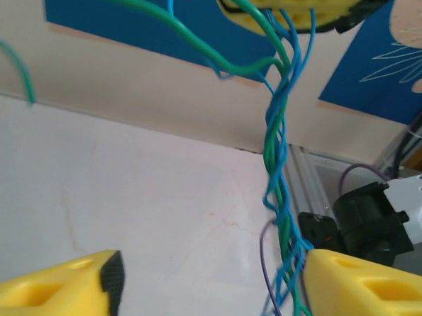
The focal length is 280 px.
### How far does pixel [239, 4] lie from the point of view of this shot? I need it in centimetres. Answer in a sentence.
Seen from the camera, pixel [239, 4] lies at a depth of 11.3 centimetres.

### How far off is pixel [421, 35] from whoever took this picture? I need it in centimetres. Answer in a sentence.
In camera coordinates, pixel [421, 35] has a depth of 49.6 centimetres.

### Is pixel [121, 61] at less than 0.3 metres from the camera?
No.

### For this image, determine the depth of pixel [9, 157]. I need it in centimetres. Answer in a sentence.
The estimated depth of pixel [9, 157] from the camera is 40.6 centimetres.

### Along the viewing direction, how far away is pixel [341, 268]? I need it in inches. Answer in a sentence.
The camera is separated from pixel [341, 268] by 3.0 inches.

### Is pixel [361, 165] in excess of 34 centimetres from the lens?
Yes.

